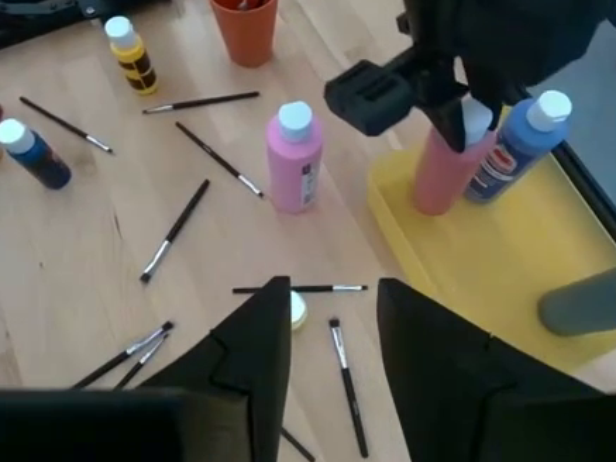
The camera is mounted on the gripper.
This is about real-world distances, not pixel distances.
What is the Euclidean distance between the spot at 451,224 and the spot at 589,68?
150.2 centimeters

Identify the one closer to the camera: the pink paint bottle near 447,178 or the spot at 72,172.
The pink paint bottle near 447,178

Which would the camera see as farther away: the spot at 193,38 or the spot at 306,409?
The spot at 193,38

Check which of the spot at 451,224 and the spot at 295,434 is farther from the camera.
The spot at 451,224

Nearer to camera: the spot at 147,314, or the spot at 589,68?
The spot at 147,314

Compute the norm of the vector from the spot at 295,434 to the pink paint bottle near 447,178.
27.7 centimeters

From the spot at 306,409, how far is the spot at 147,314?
18.7 centimeters

